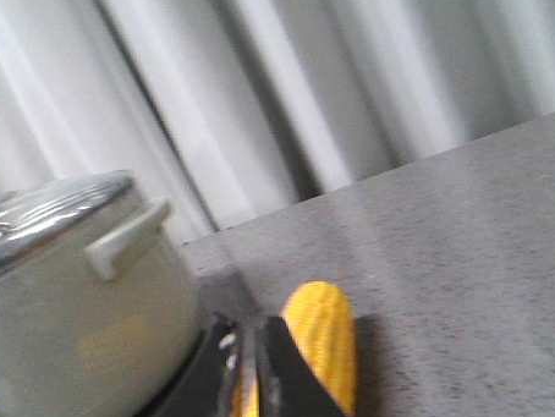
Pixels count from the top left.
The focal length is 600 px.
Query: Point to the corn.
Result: <325, 338>
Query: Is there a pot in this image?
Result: yep
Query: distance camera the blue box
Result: I can't answer that: there isn't a blue box in the photo.
